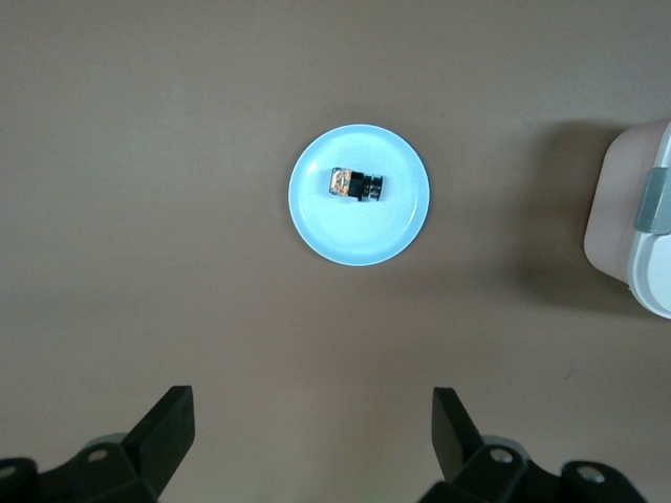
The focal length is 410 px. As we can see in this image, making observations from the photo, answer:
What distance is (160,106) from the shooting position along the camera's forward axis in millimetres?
535

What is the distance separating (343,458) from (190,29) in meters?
0.651

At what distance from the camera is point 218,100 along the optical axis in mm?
532

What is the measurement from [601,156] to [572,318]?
229 mm

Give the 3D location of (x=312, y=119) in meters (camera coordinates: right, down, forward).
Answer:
(-0.034, -0.180, 0.537)

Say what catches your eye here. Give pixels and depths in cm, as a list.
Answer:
- plate (362, 236): 56.0 cm

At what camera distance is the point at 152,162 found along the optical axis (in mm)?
549

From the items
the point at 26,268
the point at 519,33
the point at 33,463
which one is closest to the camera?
the point at 33,463

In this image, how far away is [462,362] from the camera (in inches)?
23.71

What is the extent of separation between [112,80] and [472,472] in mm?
612

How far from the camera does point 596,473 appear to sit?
0.311ft

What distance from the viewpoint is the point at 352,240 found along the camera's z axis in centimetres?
56.1

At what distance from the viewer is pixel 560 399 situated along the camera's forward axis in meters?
0.613

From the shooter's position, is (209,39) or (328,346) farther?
(328,346)

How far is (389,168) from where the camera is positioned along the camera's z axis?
21.26 inches

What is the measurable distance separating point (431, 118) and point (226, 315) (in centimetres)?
39.6

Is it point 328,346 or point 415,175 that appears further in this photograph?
point 328,346

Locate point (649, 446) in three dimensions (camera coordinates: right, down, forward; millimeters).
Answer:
(483, 297, 627)
